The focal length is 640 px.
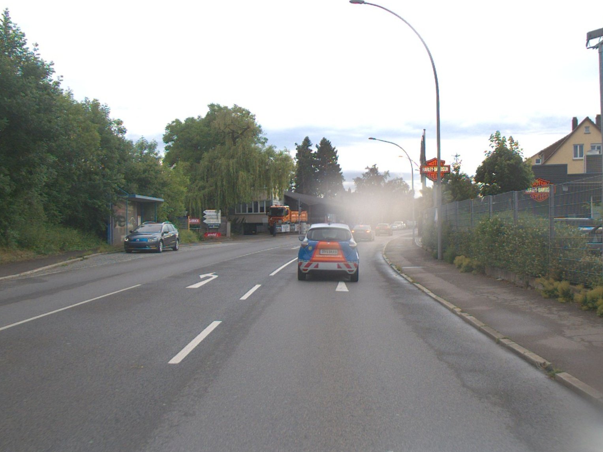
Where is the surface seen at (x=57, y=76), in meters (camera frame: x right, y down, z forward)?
(-9.88, -5.76, 26.17)

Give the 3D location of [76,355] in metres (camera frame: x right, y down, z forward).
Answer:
(-2.57, 1.42, 7.39)

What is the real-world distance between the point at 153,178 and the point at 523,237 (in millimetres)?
29728

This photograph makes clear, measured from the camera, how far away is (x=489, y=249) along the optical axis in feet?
57.7

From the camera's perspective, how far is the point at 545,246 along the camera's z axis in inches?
529

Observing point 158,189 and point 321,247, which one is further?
point 158,189

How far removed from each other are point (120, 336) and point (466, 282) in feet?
31.5

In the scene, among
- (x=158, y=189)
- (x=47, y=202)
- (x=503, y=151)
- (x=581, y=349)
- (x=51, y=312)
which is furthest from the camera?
(x=158, y=189)

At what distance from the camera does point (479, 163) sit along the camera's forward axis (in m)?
27.7

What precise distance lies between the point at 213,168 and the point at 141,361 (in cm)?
6285

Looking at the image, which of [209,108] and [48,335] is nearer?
[48,335]

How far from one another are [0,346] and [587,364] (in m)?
6.91

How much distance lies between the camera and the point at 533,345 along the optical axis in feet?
25.7

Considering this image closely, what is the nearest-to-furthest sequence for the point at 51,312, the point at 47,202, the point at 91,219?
the point at 51,312 < the point at 47,202 < the point at 91,219

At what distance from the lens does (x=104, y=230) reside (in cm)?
3760

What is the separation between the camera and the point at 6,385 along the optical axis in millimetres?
5970

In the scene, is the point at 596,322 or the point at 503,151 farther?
the point at 503,151

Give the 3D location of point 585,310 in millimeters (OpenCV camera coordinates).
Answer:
(4628, 1306, 10244)

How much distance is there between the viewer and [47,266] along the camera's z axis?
21.4m

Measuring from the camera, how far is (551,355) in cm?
714

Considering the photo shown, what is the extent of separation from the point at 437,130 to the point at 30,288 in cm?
1656

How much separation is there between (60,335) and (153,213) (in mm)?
33299

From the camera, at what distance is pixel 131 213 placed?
39.4 metres
